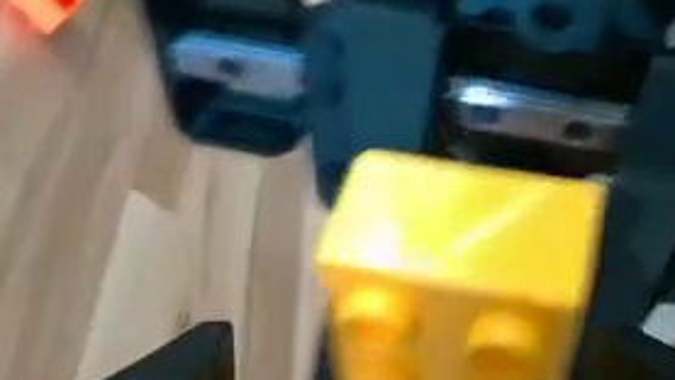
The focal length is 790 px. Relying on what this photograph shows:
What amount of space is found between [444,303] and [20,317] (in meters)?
0.285

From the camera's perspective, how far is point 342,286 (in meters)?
0.113

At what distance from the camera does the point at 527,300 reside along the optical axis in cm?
10.3

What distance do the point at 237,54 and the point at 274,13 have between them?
0.054ft

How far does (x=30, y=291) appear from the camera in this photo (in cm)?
35.5

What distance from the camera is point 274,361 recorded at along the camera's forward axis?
455 millimetres

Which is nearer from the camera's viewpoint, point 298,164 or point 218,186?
point 218,186

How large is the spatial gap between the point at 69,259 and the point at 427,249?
12.13 inches

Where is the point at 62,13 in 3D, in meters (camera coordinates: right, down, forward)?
(-0.147, -0.094, 0.429)

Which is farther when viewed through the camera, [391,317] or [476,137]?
[476,137]

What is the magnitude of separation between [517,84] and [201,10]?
89 millimetres

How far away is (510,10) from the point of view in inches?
8.05

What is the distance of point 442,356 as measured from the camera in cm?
11.7

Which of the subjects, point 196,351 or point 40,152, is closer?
point 196,351

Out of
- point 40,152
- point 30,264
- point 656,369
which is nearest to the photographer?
point 656,369

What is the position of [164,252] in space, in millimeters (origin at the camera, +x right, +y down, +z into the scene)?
(-94, 34, 432)

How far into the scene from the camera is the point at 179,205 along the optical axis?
1.503ft

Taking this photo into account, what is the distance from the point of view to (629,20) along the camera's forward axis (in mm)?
200

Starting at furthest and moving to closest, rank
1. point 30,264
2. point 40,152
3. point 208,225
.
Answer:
1. point 208,225
2. point 40,152
3. point 30,264

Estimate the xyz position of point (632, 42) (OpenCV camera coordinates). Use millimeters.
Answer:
(75, -38, 201)

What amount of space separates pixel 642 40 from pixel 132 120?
0.328 m

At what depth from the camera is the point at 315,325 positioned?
1.642 ft
